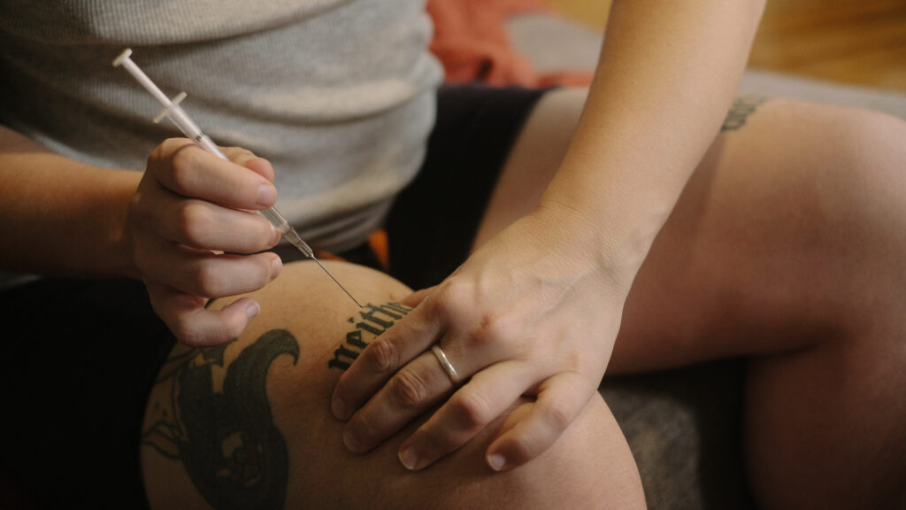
The longest measurement of the syringe needle near (x=215, y=150) is around 15 centimeters.
The camera depth at the syringe needle near (x=215, y=150) is 40 centimeters.
